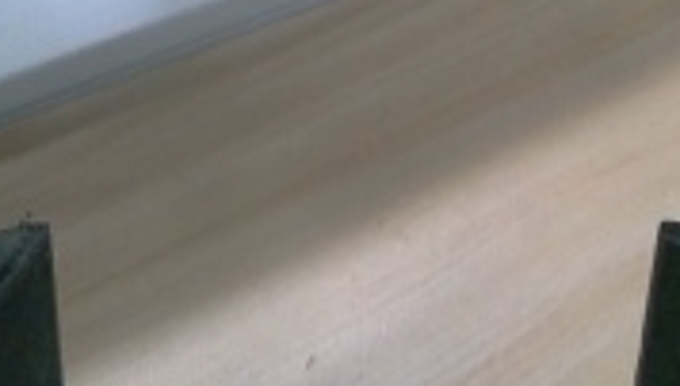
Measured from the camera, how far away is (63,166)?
153 mm

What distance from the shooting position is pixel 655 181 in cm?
18.0

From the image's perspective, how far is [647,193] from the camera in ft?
0.58

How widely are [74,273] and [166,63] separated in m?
0.05

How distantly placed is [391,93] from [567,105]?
0.04 meters

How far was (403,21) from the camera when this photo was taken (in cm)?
19.2

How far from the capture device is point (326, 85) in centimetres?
17.6

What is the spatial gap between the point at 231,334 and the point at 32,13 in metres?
0.07

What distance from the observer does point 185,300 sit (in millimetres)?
143

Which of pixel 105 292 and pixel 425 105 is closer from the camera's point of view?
pixel 105 292

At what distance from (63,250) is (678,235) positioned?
9.9 centimetres

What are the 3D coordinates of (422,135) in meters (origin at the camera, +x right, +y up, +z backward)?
(0.017, 0.012, -0.174)

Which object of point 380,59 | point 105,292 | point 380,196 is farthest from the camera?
point 380,59

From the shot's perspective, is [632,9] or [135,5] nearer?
[135,5]

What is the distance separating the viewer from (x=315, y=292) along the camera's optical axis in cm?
14.9

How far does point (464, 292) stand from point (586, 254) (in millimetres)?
28

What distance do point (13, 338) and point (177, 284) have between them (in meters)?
0.06

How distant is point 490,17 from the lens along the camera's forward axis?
0.650 ft

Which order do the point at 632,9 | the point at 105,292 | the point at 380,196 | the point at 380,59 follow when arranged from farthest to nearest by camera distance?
the point at 632,9
the point at 380,59
the point at 380,196
the point at 105,292

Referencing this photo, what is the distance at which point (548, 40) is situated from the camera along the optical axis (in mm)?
197

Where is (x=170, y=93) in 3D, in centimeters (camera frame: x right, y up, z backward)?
(-3.5, 2.0, -16.7)

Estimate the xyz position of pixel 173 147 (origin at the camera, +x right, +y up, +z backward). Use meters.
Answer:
(-0.033, 0.009, -0.160)
